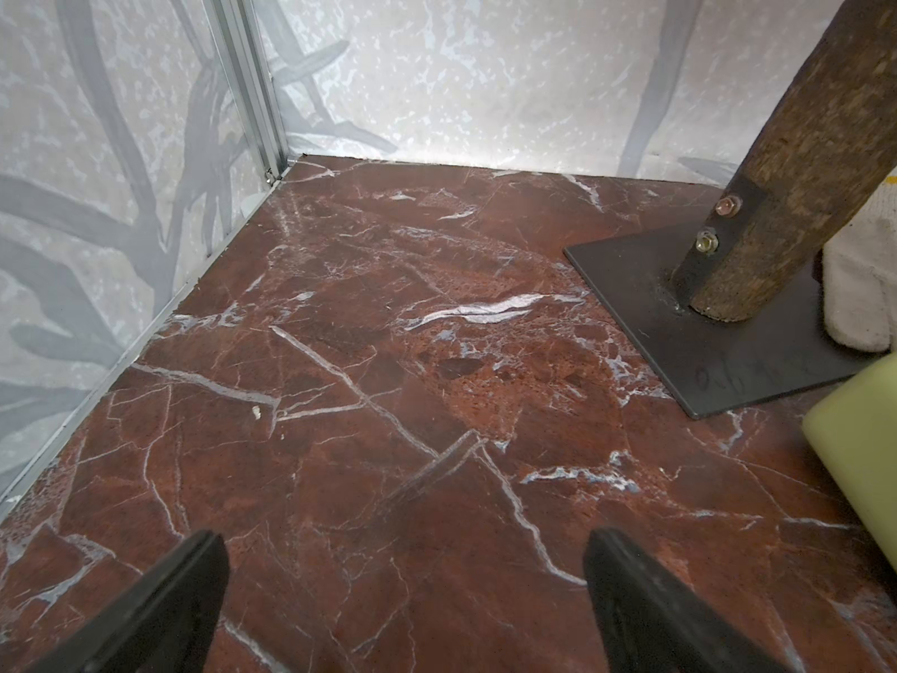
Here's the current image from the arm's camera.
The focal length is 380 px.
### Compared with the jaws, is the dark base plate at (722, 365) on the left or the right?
I'd say right.

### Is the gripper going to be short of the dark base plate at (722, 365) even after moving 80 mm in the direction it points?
Yes

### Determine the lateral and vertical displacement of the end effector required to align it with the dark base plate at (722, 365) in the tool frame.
The gripper should go 184 mm right and 25 mm down.

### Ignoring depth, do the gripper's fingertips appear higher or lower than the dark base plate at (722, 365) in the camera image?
The gripper's fingertips are lower in the camera image.

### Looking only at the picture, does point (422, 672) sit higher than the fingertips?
No.

